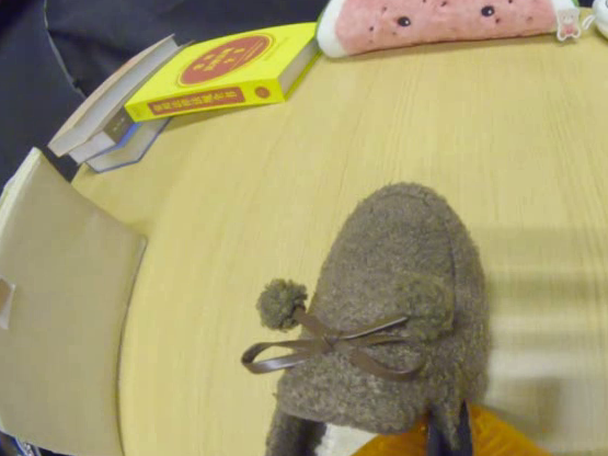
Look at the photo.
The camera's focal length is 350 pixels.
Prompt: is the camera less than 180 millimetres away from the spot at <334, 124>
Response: No.

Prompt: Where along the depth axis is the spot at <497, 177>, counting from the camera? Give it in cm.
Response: 20 centimetres from the camera.

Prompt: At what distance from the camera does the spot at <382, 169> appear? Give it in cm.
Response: The depth is 25 centimetres.

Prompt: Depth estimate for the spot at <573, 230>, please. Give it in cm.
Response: It's about 16 centimetres away.

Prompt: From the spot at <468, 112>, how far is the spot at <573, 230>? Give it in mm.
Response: I'd say 149 millimetres.

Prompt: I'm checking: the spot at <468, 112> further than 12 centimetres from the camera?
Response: Yes.

